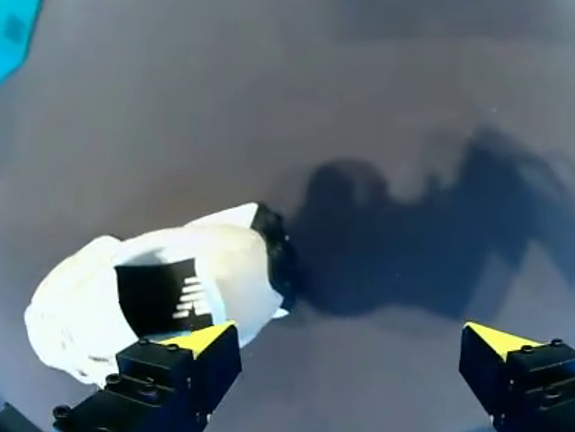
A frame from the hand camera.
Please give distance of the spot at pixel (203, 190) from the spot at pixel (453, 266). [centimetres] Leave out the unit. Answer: 22.8
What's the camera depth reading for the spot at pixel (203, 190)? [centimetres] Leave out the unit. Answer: 25.4
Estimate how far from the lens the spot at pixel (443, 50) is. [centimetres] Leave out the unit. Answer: 23.4
